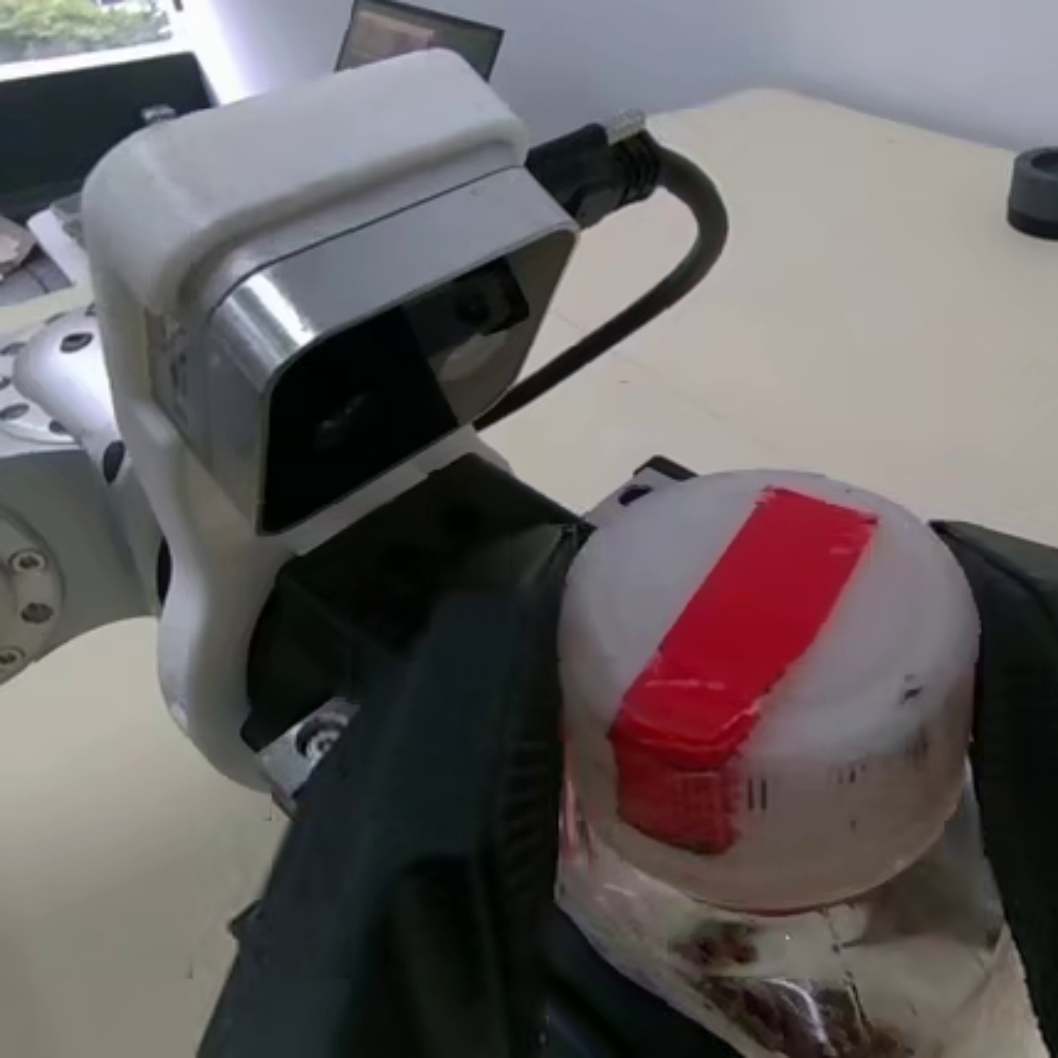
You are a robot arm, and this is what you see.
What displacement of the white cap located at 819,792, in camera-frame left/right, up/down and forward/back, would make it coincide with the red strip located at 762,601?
left by 0.4 cm, up by 1.4 cm, forward by 0.8 cm
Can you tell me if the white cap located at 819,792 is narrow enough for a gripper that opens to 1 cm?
no
